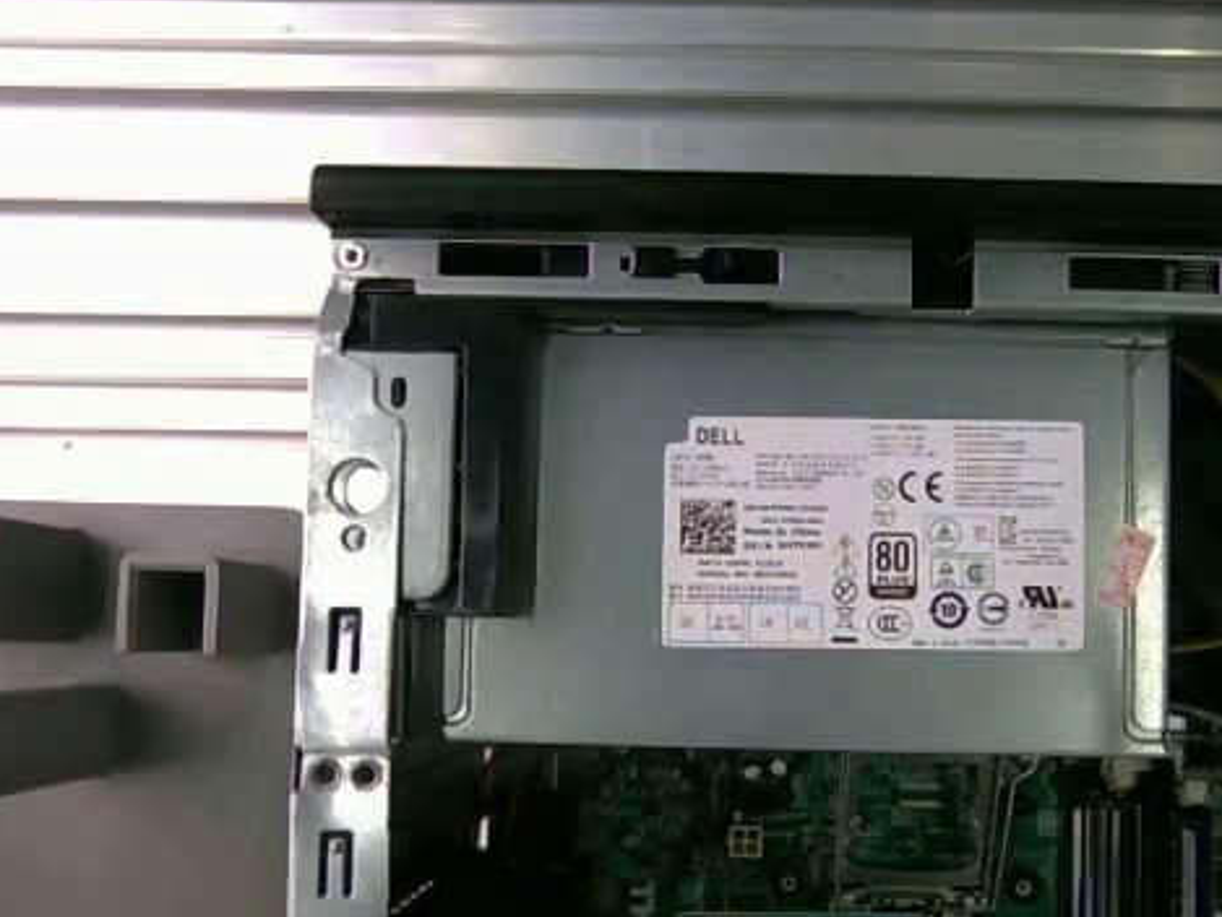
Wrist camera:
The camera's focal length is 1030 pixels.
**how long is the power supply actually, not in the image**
about 0.116 m

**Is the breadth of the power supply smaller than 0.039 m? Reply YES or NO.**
NO

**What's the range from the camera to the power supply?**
about 0.190 m

